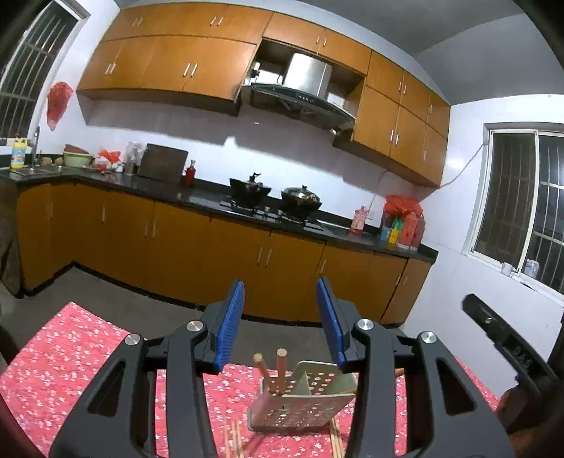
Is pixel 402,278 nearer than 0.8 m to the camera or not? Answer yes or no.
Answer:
No
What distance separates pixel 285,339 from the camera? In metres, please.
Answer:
Approximately 1.388 m
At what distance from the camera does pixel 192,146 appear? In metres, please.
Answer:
Approximately 1.659 m
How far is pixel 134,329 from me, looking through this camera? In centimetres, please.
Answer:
Approximately 97.0 cm
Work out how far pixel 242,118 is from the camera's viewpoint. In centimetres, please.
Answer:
Approximately 167.9 cm
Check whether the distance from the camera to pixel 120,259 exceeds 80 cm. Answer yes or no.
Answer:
Yes
